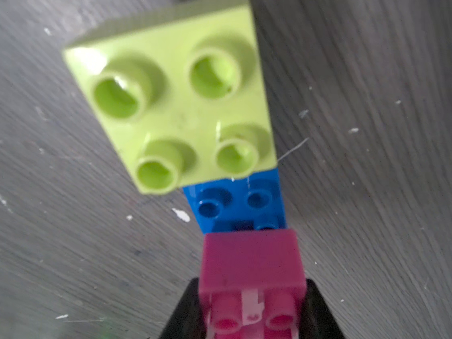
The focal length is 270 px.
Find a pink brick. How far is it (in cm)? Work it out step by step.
Position in the image: (253, 277)
Opposite edges: (199, 296), (305, 290)
Span in the image = sqrt((305 - 199)^2 + (296 - 290)^2) = 106 px
Physical span: about 3.2 cm
Depth = focal length * physical span / span in the image = 270 * 3.2 / 106 = 8.2 cm
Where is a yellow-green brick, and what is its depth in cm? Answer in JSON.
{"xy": [167, 71], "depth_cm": 4.7}
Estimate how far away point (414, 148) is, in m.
0.110
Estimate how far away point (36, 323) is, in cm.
16.4
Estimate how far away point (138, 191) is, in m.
0.112
